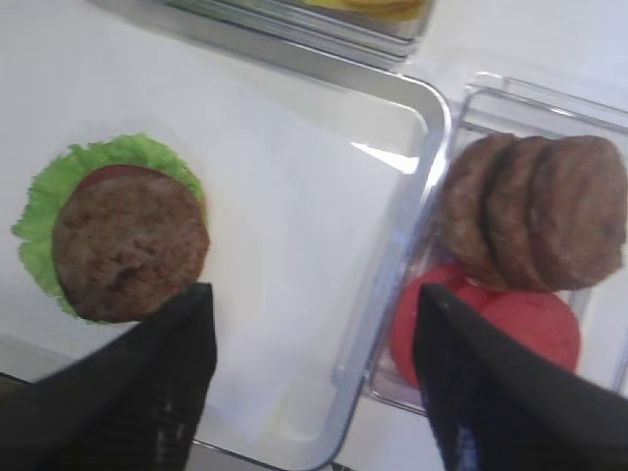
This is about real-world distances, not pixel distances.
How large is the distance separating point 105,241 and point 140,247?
21 millimetres

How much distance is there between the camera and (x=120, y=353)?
3.23 inches

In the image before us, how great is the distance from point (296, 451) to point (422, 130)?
0.22 meters

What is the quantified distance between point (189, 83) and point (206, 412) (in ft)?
0.72

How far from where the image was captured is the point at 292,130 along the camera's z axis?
1.061 feet

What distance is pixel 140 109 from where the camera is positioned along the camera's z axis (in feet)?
1.07

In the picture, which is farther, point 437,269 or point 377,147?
point 377,147

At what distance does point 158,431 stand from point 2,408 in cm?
2.8

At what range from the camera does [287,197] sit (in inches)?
12.67

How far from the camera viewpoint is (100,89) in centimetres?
32.8

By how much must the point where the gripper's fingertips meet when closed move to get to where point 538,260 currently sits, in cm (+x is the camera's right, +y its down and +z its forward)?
(11.9, -0.4, 13.5)

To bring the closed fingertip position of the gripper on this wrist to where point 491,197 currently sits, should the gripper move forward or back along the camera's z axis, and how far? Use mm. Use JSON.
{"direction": "forward", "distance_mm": 138}

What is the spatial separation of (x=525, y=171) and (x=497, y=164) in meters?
0.01

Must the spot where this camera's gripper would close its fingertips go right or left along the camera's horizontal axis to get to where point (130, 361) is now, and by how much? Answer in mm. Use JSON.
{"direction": "left", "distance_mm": 30}

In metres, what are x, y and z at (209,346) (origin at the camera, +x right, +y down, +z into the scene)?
(-0.026, 0.031, 0.117)

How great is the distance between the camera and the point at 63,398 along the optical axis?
66mm

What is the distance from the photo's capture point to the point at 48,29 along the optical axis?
0.33 m

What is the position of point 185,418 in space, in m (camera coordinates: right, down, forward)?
(-0.027, 0.041, 0.101)

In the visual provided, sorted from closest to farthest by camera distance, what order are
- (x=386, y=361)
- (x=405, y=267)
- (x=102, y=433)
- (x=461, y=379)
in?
1. (x=102, y=433)
2. (x=461, y=379)
3. (x=405, y=267)
4. (x=386, y=361)

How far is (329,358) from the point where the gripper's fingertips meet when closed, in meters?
0.21

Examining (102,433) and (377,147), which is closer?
(102,433)

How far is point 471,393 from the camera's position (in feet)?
0.28

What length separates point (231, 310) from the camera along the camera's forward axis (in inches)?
12.62

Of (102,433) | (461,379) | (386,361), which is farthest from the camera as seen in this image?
(386,361)

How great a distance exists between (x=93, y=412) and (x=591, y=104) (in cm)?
34.6

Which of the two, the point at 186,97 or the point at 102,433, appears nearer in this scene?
the point at 102,433

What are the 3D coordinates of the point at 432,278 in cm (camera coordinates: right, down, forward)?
(7.0, 3.5, 29.3)
